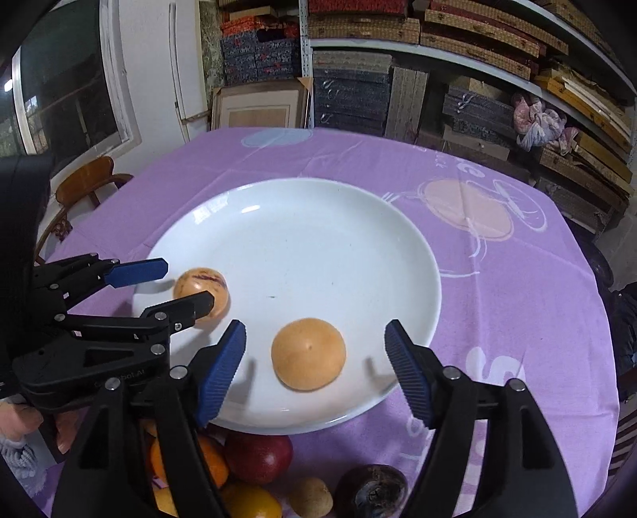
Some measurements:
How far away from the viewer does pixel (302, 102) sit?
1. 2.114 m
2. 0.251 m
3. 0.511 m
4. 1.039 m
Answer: 4
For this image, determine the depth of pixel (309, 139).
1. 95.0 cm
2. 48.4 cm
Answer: 2
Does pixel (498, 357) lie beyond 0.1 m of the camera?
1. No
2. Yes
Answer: 2
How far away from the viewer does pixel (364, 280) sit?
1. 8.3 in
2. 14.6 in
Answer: 1
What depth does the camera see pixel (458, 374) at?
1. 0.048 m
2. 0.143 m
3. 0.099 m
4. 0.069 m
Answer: 4
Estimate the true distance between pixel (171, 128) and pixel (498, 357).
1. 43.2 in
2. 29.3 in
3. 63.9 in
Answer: 3
